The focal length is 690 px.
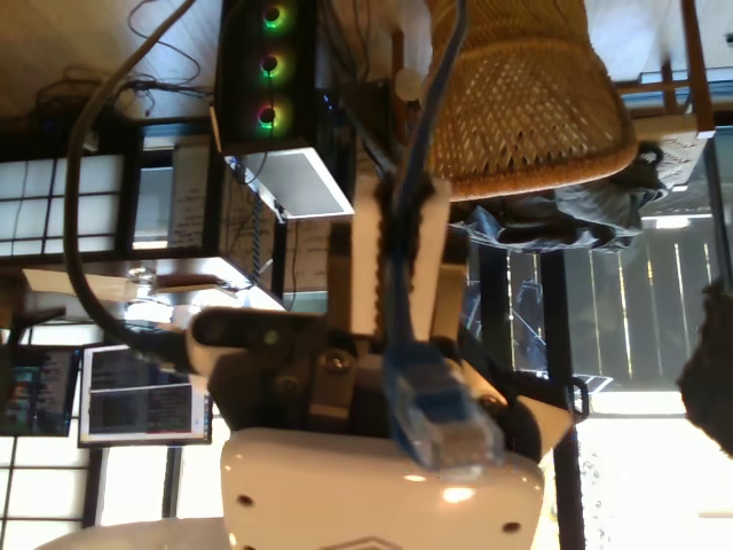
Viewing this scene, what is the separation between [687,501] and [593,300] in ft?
2.916

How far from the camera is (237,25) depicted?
67.06 inches

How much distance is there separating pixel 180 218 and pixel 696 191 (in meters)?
1.953

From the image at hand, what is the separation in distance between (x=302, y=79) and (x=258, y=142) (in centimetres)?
18.1

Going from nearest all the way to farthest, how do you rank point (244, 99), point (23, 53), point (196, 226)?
point (244, 99)
point (23, 53)
point (196, 226)

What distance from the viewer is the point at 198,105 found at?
2297 mm

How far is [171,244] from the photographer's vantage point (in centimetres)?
246.9

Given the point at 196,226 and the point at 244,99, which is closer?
the point at 244,99

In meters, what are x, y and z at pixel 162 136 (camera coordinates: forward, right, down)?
(2.503, -0.720, -0.509)

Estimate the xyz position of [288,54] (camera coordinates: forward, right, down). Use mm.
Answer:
(1654, -179, -531)

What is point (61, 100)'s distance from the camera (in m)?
2.302

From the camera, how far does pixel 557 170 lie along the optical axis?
1.272 metres

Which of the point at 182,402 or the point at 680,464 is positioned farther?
the point at 680,464

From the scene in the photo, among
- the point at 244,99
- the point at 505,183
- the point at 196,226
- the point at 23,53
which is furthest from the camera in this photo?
the point at 196,226

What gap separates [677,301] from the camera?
2.898 m

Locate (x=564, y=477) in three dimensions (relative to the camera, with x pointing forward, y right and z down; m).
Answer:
(2.470, 0.704, 0.695)

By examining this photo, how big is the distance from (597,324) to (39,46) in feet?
7.548

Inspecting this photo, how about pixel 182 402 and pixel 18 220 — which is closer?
pixel 182 402

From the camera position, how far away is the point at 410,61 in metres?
2.065

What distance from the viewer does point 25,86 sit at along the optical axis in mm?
2229

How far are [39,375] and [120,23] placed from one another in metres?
1.073

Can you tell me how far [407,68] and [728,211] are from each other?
52.90 inches

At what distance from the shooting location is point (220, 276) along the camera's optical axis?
1.791 meters
